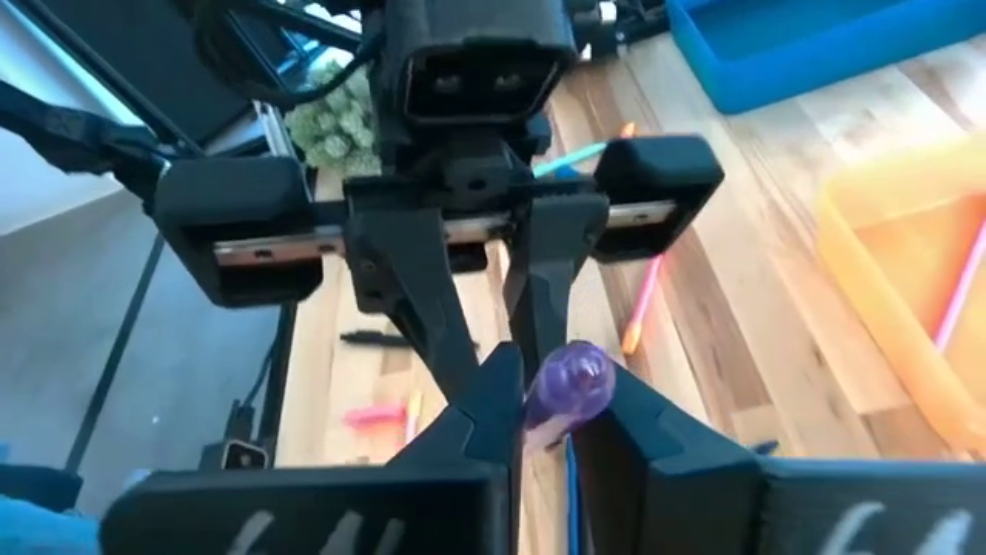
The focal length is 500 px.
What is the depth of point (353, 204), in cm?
15.4
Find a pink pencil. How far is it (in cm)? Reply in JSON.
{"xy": [635, 326], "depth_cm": 39.4}
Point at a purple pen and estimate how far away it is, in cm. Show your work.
Location: (570, 395)
Edges: (542, 364), (582, 423)
Span in the image = √((582 − 542)² + (423 − 364)²) = 71 px
Actual span ≈ 1.2 cm
Distance from the camera = focal length × actual span / span in the image = 500 × 1.2 / 71 = 8.5 cm
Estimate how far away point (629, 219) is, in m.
0.203
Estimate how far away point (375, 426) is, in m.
0.423
